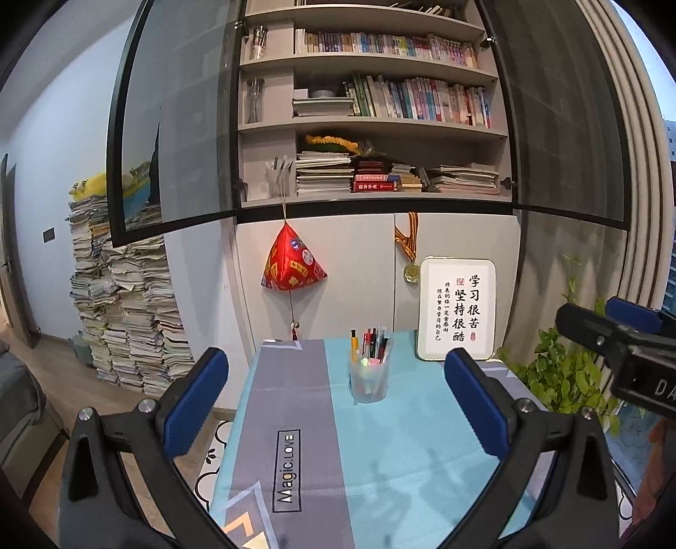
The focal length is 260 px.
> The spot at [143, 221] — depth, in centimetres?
35.7 cm
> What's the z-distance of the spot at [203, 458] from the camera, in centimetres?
74.9 cm
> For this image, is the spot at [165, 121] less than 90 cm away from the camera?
yes
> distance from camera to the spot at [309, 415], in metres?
0.422 m
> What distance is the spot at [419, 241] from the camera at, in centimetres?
83.8 cm
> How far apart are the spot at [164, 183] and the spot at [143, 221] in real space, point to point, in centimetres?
10.9 cm
